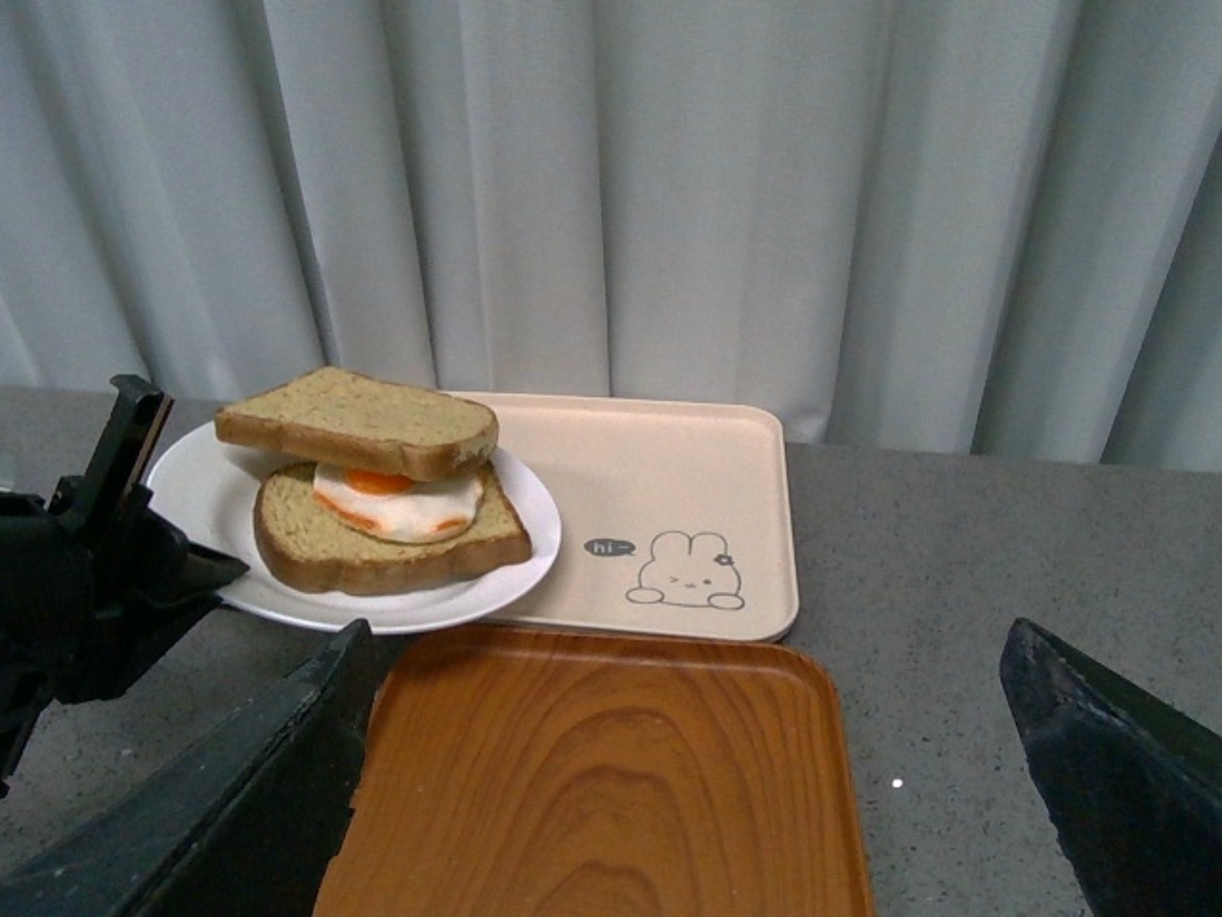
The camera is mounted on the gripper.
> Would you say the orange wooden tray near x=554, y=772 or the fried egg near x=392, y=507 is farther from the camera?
fried egg
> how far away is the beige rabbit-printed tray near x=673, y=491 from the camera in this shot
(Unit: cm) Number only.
53.2
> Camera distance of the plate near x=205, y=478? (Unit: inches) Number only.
17.5
